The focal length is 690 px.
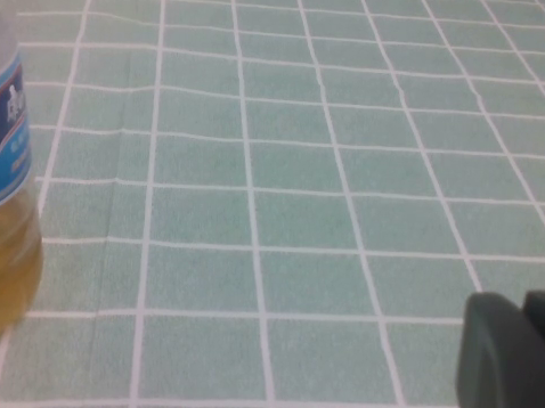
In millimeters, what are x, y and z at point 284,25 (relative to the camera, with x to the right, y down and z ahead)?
(9, -139, 545)

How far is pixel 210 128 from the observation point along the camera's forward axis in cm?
42.1

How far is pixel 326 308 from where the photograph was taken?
0.321 m

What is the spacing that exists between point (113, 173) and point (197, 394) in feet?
0.484

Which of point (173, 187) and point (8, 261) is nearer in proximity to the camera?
point (8, 261)

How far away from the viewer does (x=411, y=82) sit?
502 mm

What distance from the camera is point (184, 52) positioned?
0.489 meters

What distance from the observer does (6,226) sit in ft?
0.836

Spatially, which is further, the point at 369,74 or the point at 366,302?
the point at 369,74

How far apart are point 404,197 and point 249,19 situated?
226 millimetres

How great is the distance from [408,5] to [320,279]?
0.358 m

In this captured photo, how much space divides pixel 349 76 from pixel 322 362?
25.8 centimetres

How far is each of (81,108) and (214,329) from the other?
0.610ft

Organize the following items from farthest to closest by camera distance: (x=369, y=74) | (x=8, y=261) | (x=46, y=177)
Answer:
(x=369, y=74), (x=46, y=177), (x=8, y=261)

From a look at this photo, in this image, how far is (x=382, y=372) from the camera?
0.973 feet

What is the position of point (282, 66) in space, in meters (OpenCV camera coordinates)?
(0.007, -0.098, 0.495)

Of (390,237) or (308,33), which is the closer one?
(390,237)

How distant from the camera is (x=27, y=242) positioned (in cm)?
27.5

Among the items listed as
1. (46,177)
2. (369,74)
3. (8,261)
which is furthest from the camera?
(369,74)

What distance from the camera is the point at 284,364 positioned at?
0.958ft

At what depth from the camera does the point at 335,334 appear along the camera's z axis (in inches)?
12.17

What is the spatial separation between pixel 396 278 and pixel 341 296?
0.108 feet

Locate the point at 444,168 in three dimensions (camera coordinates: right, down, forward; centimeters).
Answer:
(10.4, -2.2, 42.4)
